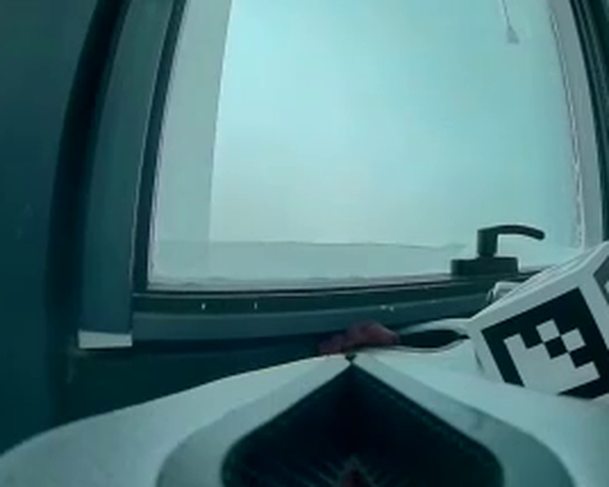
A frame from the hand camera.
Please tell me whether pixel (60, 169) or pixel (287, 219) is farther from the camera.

Pixel (287, 219)

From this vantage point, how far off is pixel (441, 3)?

Approximately 42.1cm

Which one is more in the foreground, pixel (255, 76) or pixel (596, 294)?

Pixel (596, 294)

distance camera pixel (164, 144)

Approximately 28.7cm

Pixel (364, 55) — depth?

Approximately 36.7cm

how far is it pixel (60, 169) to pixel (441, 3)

Approximately 53.8cm

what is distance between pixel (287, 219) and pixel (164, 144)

Approximately 13.3cm

